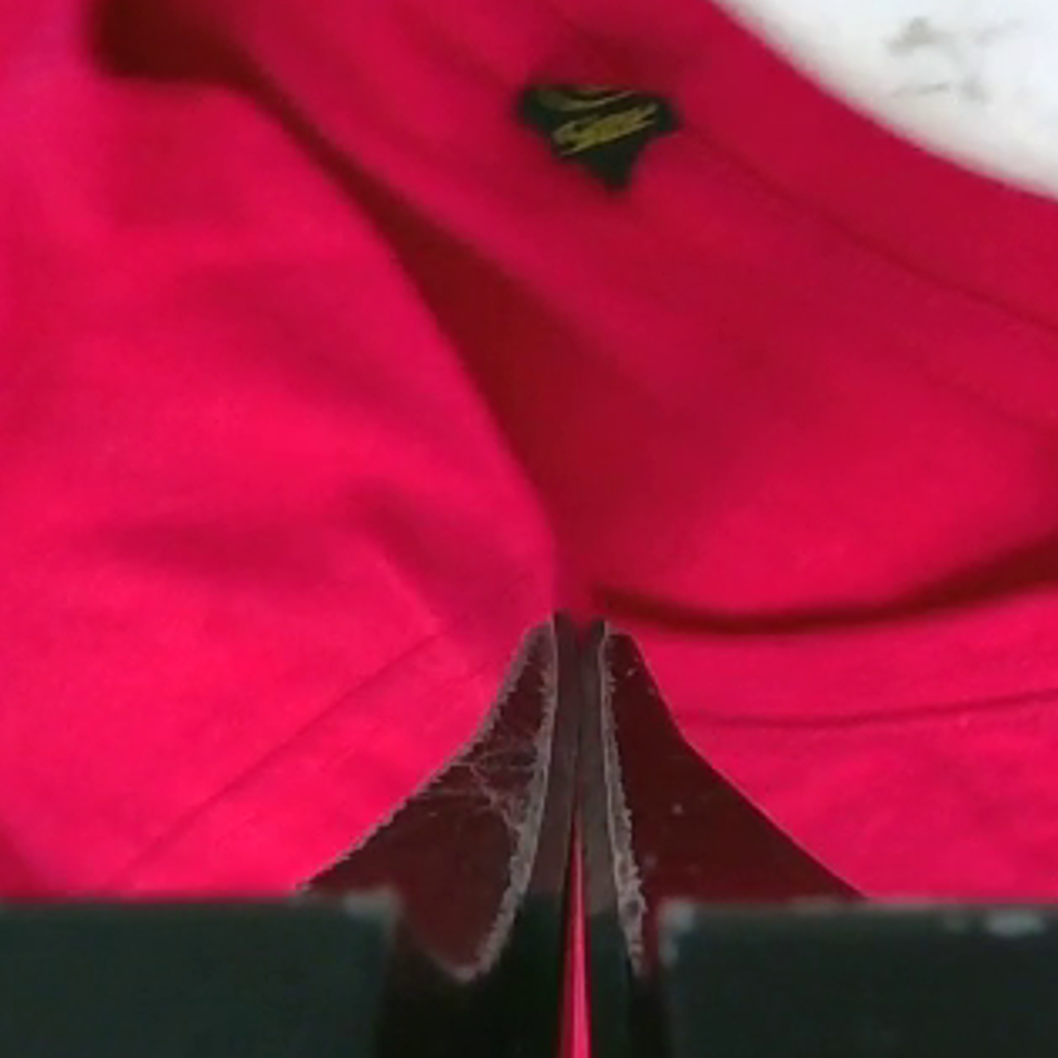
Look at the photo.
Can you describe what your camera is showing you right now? A bright pinkish-red piece of clothing with folds and seams fills most of the view, with a small dark label bearing yellow markings near the top. A pale surface shows in the upper right corner. My two dark, worn gripper fingers are at the bottom, with their tips close together.
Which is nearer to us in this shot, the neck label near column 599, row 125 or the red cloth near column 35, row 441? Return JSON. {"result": "neck label"}
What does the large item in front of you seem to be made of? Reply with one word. Fabric
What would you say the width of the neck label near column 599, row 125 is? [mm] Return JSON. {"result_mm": 14}
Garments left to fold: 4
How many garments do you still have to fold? 4 garments
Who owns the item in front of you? I can't tell from the photo.
